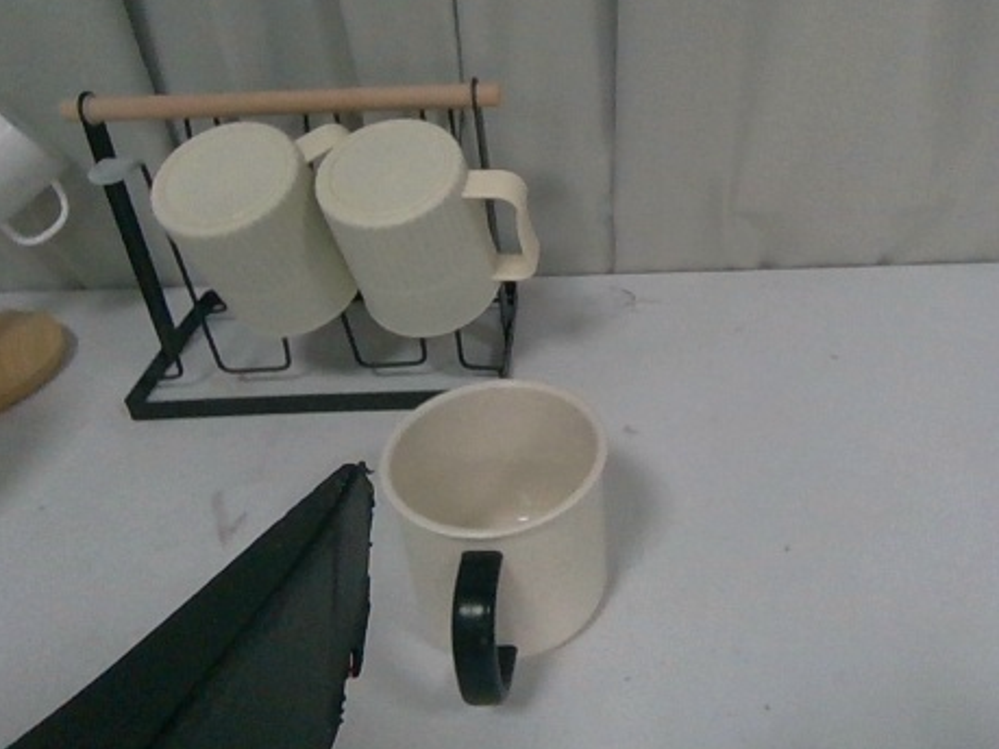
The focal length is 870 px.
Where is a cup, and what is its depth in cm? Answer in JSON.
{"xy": [495, 469], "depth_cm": 42.4}
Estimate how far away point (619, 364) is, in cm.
55.9
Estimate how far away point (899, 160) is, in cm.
60.3
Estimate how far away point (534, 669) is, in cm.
37.1
